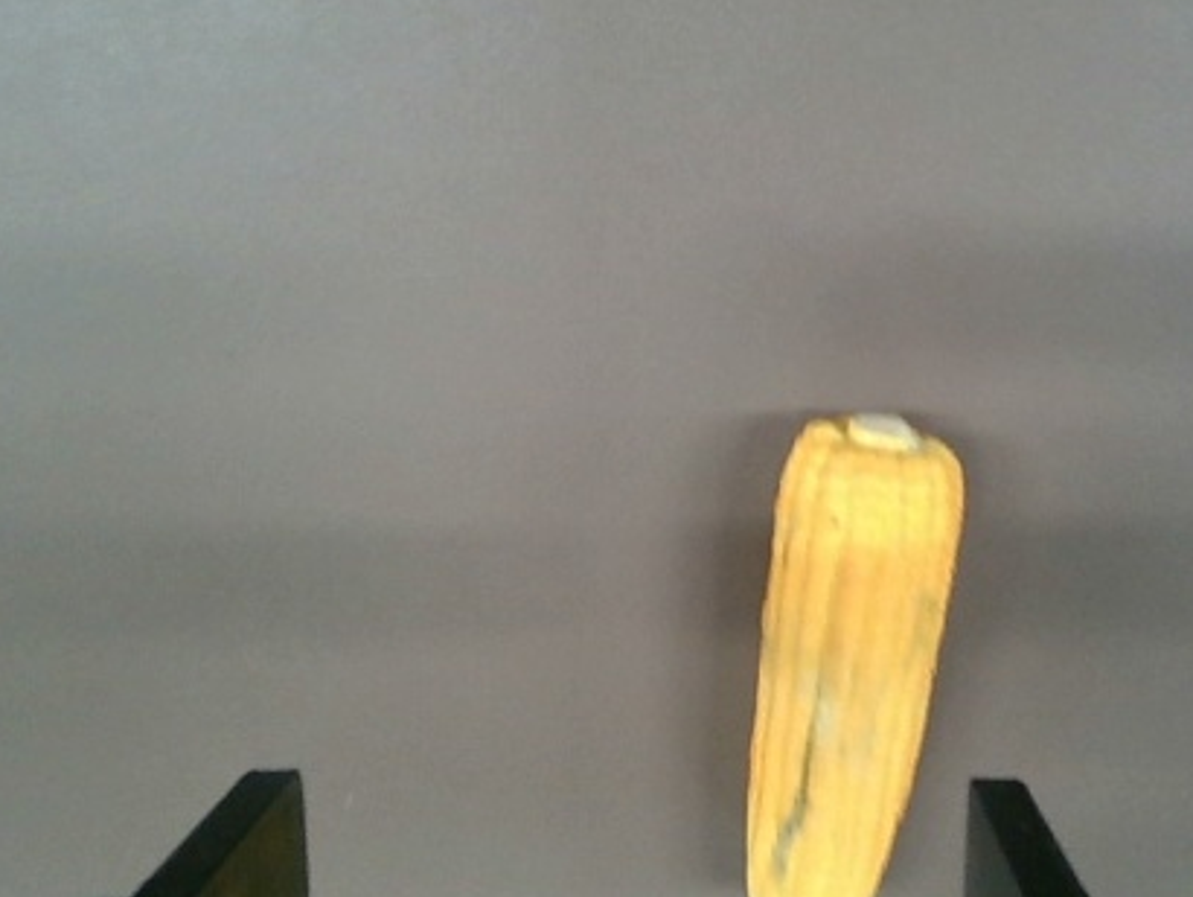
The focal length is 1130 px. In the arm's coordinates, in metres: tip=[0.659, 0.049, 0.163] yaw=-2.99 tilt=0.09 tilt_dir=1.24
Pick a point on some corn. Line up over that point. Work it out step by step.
Corn: at (871, 493)
Going straight down, the gripper lands at: (700, 488)
Offset right in the image: about 0.045 m
Offset up in the image: about 0.010 m
Image right, in the arm's axes = (cos(yaw), sin(yaw)) = (cos(-2.99), sin(-2.99)) = (-0.989, -0.151)
Image up, in the arm's axes = (-sin(yaw), cos(yaw)) = (0.151, -0.989)
Move = offset right * image right + offset up * image up = 0.045 * (-0.989, -0.151) + 0.010 * (0.151, -0.989) = (-0.043, -0.017) m
New position = tip + move = (0.659, 0.049) + (-0.043, -0.017) = (0.616, 0.032) m
Distance to move = sqrt((-0.043)^2 + (-0.017)^2) = 0.046 m
Lined up before moving (within 0.02 m)? 0.046 >= 0.02, so no
